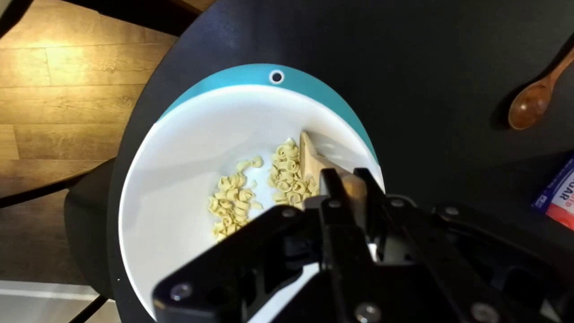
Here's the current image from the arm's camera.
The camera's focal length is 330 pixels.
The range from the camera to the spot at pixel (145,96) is 509 millimeters.
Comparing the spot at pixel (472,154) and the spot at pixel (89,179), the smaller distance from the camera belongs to the spot at pixel (472,154).
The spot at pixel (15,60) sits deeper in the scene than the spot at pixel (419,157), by 947 millimeters.
